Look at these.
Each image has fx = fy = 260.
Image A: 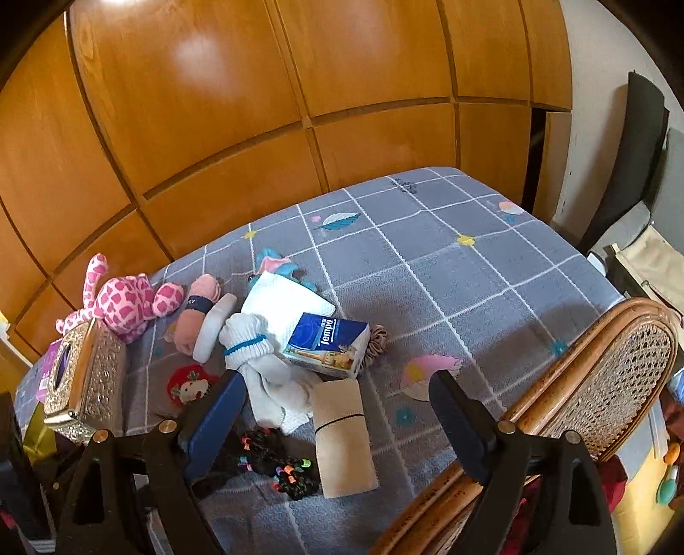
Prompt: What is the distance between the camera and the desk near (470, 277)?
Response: 306 mm

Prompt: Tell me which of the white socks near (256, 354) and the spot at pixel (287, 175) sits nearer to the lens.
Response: The white socks near (256, 354)

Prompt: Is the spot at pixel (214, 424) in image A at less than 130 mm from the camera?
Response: Yes

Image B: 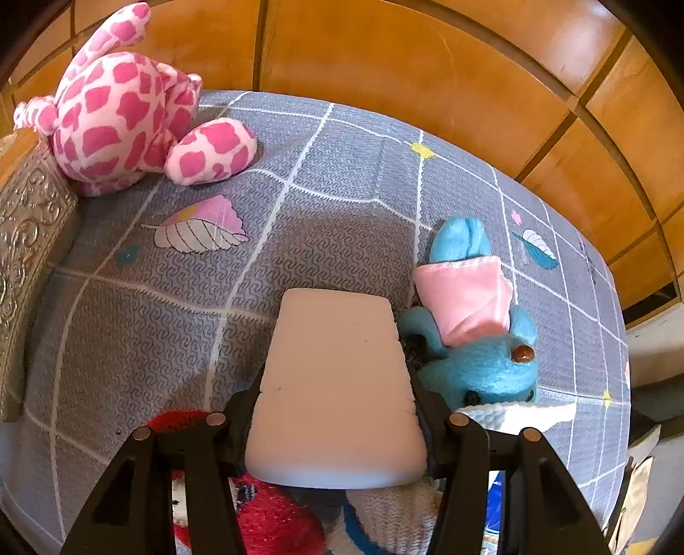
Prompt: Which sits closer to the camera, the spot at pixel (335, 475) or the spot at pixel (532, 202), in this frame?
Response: The spot at pixel (335, 475)

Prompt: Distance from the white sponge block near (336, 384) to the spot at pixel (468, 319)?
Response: 78 mm

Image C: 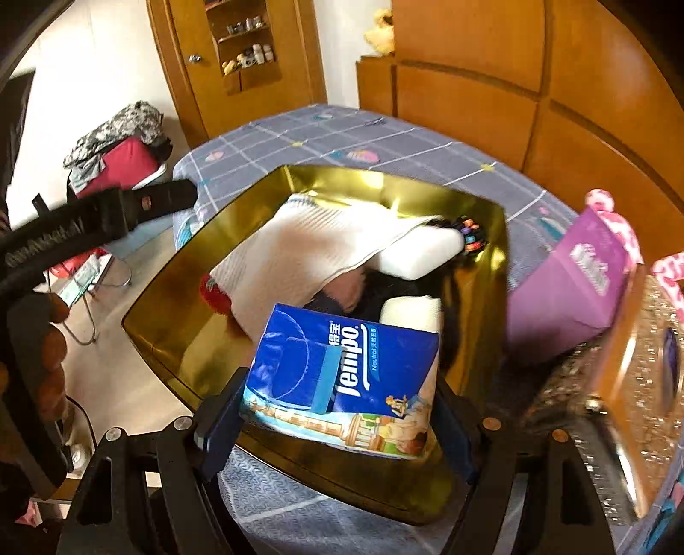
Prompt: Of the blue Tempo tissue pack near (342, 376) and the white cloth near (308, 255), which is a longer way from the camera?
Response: The white cloth

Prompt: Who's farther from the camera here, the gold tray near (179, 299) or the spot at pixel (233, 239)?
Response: The spot at pixel (233, 239)

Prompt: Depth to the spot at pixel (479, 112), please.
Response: 367 mm

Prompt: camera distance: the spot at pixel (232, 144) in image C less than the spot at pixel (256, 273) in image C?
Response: No

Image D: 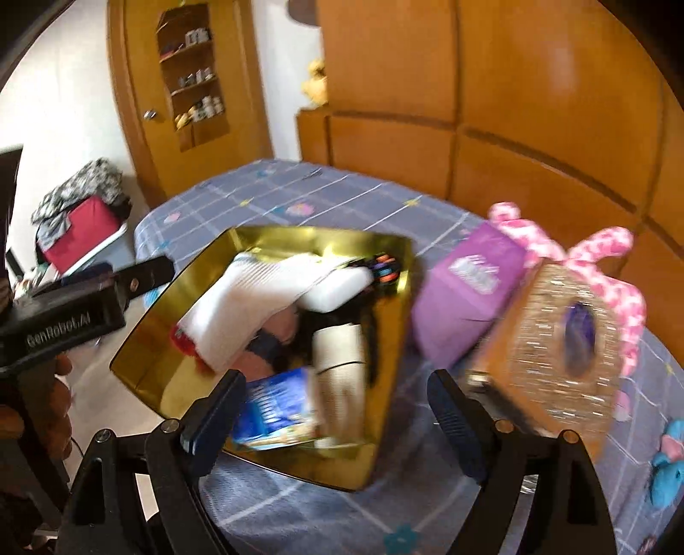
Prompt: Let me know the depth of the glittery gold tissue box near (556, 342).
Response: 123 mm

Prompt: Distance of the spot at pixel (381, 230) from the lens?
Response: 411 mm

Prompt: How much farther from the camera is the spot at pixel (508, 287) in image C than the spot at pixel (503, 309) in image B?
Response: 36 mm

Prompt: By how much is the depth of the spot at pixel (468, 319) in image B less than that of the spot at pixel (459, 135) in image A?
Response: 423 mm

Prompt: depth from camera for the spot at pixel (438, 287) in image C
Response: 198 mm

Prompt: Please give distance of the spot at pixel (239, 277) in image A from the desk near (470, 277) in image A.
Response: 340 mm

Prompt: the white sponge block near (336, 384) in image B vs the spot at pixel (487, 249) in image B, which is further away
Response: The spot at pixel (487, 249) in image B

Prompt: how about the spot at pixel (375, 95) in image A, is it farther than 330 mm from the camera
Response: Yes

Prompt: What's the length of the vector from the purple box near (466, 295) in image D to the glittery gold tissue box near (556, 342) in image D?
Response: 74 mm

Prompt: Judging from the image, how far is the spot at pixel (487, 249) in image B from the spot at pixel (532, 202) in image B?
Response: 217 mm

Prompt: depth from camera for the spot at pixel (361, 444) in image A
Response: 178 mm

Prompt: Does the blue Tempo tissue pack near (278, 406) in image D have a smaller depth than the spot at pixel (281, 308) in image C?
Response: No

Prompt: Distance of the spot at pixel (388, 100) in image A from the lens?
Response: 446 mm

